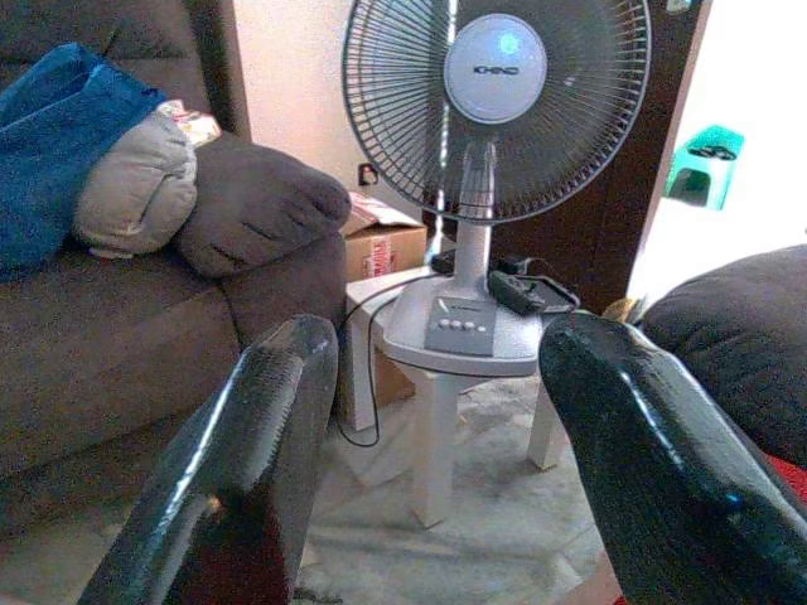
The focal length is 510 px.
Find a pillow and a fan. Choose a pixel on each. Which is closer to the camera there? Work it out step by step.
Pillow: at (139, 195), depth ≈ 78.4 cm
Fan: at (488, 107), depth ≈ 55.0 cm
Comparison: 55.0 < 78.4
Closer: fan
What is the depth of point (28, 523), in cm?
77.3
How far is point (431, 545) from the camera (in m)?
0.88
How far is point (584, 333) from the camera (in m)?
0.09
